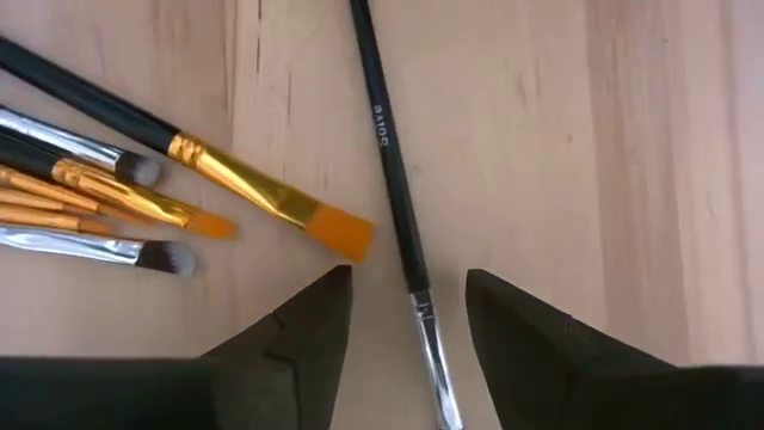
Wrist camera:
Prompt: In end-effector terms, how much left/right and up/down until the tool tip points at the silver ferrule near 432,346 in metres? Format: JSON Count right and up as positive.
Response: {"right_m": 0.005, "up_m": -0.018}

